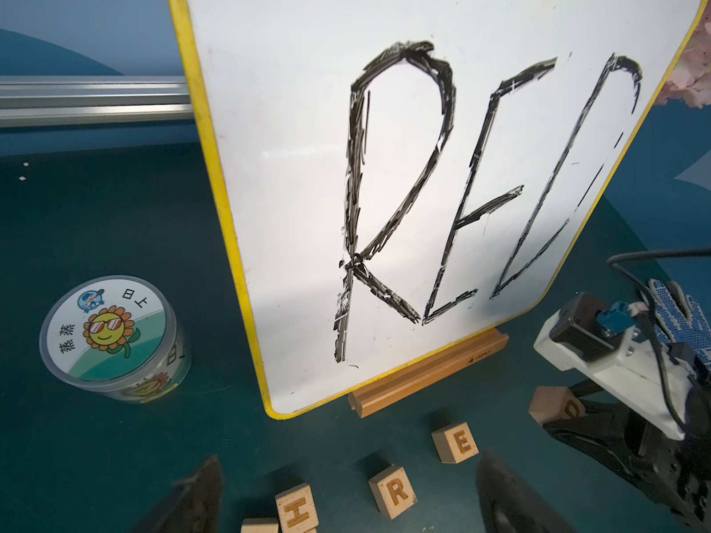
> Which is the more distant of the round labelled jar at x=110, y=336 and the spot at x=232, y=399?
the spot at x=232, y=399
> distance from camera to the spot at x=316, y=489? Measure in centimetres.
27 centimetres
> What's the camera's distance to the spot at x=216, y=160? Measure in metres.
0.13 metres
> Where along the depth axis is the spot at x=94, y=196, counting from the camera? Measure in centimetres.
35 centimetres
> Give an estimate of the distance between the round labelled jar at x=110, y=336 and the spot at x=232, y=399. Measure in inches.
5 inches
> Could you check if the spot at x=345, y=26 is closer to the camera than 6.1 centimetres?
nope
